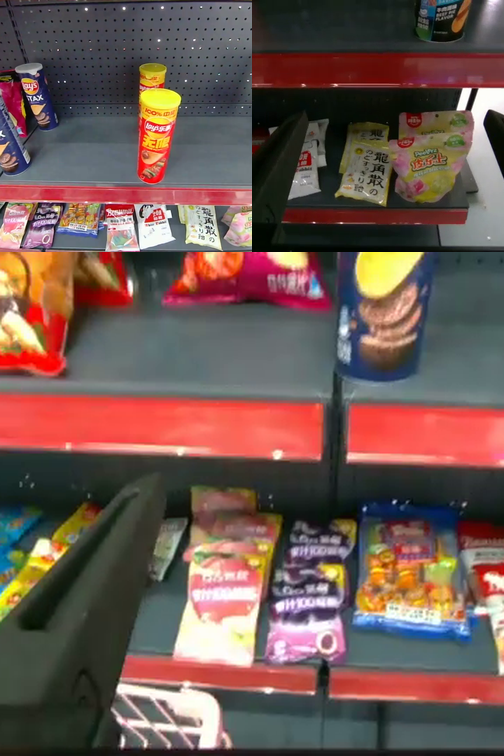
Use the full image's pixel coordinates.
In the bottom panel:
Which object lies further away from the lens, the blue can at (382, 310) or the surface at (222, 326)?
surface at (222, 326)
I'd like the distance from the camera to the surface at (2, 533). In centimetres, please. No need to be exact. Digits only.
83
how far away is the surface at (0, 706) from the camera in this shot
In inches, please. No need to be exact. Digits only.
3
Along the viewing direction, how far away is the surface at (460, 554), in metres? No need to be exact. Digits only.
0.68
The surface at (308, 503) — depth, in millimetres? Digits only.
797
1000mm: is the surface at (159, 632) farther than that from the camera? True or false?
False.
